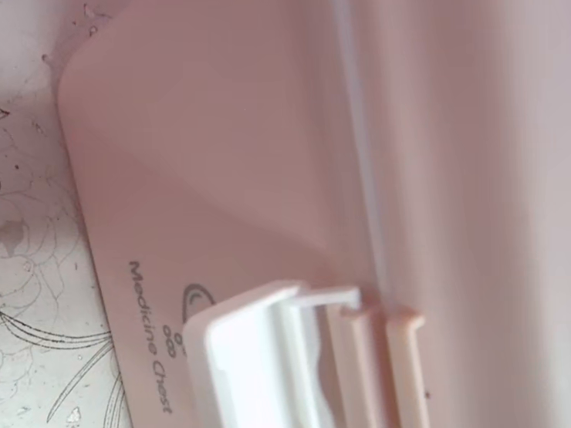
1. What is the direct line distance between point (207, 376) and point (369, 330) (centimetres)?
3.4 cm
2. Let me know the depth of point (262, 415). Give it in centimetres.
11.1 cm
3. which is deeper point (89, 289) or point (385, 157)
point (89, 289)
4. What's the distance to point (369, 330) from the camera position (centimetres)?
11.6 cm
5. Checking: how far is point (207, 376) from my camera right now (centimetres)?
10.3 cm
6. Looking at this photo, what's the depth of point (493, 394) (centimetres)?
11.5 cm
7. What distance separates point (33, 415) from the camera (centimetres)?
17.8 cm
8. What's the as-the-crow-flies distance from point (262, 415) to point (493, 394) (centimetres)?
4.1 cm
